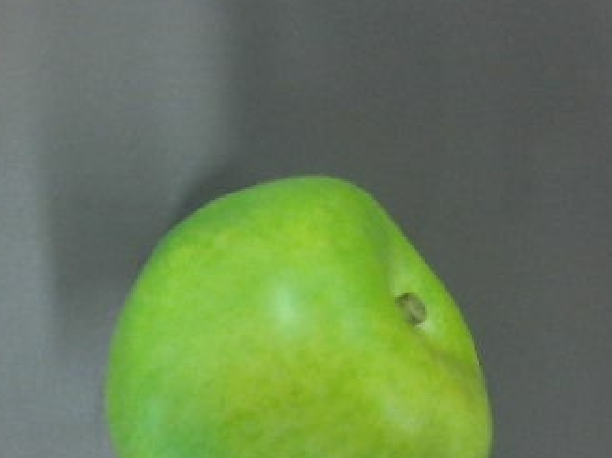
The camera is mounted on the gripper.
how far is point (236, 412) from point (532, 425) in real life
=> 11.2 cm
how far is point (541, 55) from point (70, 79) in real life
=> 12.2 cm
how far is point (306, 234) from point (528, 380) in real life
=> 10.2 cm
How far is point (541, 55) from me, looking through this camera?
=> 22.7 cm
